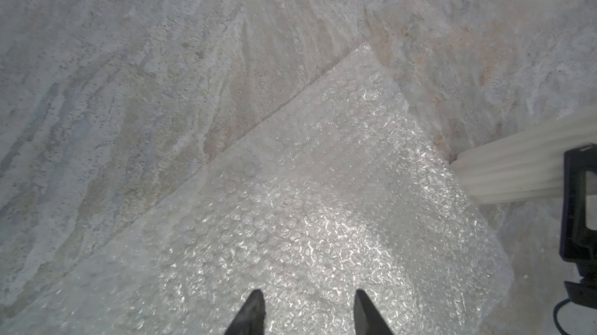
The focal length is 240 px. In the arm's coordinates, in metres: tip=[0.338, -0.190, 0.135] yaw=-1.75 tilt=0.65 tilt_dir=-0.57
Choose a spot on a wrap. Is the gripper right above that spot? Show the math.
Wrap: pixel (305, 205)
Spot straight below the gripper: (272, 242)
Offset right in the image ≈ 0.029 m
Offset up in the image ≈ 0.030 m
Image right, in the arm's axes = (cos(yaw), sin(yaw)) = (cos(-1.75), sin(-1.75)) = (-0.178, -0.984)
Image up, in the arm's axes = (-sin(yaw), cos(yaw)) = (0.984, -0.178)
Move = offset right × image right + offset up × image up = 0.029 × (-0.178, -0.984) + 0.030 × (0.984, -0.178) = (0.024, -0.034) m
Target = tip + move = (0.338, -0.190) + (0.024, -0.034) = (0.362, -0.224) m
Distance to move = √(0.024² + (-0.034)²) = 0.042 m
Lined up (within 0.02 m)? 0.042 ≥ 0.02, so no
